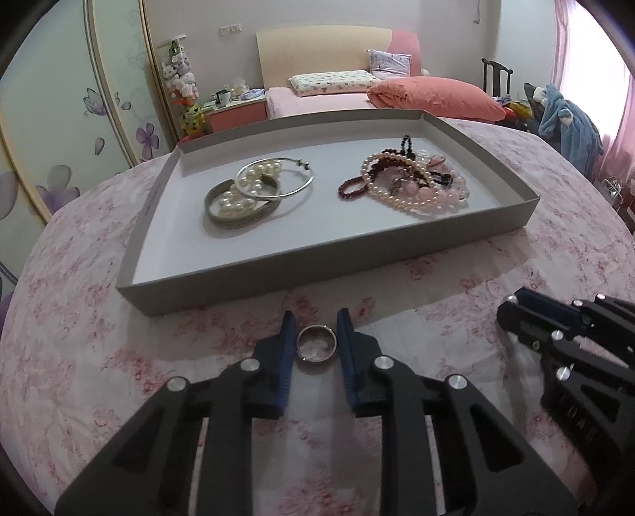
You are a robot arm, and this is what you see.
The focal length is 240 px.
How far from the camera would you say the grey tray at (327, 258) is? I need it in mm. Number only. 127
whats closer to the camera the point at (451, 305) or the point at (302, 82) point at (451, 305)
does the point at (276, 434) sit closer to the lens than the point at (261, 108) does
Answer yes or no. yes
